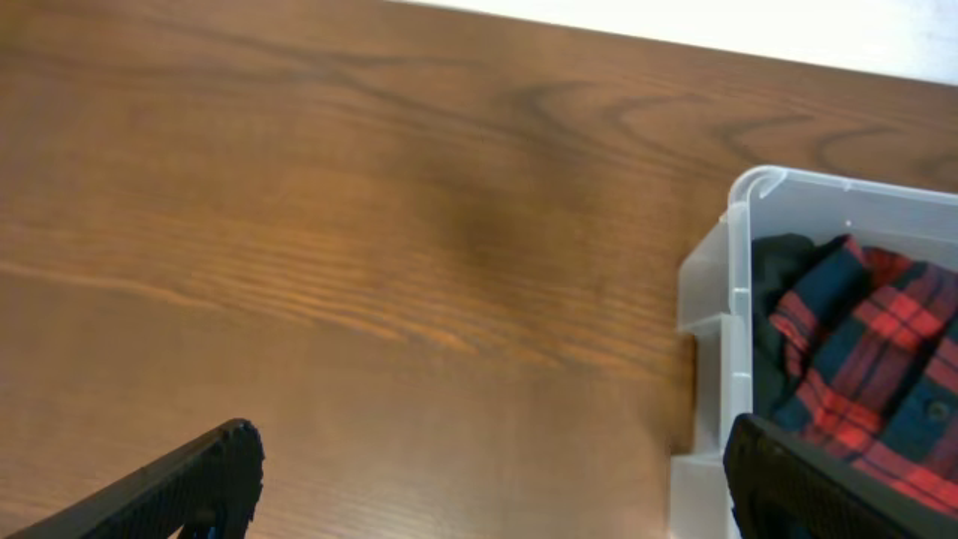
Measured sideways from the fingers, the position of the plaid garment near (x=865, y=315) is 250mm to the right.
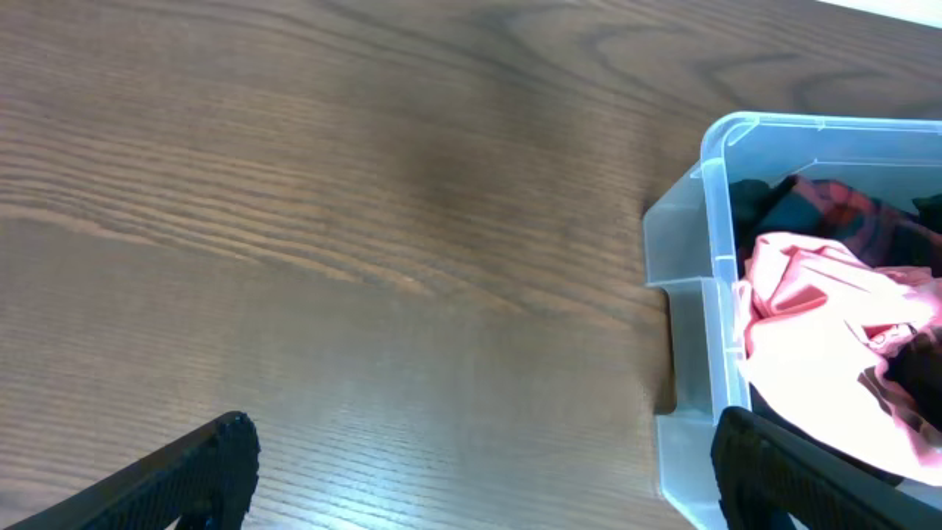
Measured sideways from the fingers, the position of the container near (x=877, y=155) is 263mm to the right.
